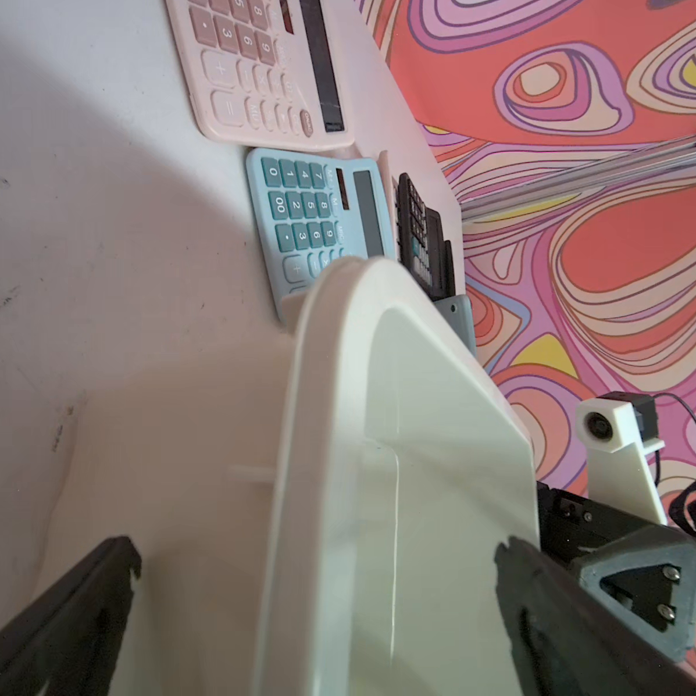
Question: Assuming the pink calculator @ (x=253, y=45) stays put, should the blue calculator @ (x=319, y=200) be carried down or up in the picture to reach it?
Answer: Up

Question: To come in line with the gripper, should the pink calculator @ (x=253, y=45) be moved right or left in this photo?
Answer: Right

